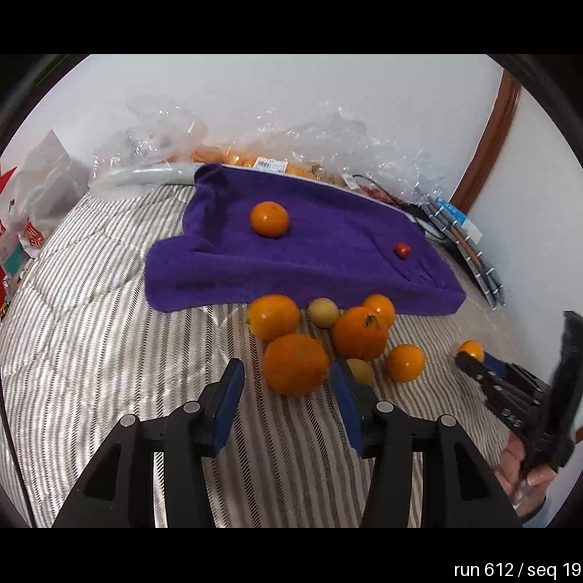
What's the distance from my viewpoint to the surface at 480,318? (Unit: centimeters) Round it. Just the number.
28
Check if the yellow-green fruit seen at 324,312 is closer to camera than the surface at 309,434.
no
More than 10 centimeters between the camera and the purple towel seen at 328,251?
yes
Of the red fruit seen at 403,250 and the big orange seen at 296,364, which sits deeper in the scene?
red fruit
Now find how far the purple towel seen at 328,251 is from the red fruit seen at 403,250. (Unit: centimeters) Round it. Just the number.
12
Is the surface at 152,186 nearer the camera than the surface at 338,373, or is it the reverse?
surface at 338,373
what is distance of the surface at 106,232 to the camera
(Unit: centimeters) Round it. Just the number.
18
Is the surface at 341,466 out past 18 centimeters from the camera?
no
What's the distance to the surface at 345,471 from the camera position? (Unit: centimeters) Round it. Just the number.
11
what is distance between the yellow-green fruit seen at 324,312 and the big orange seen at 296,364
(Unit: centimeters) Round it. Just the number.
6
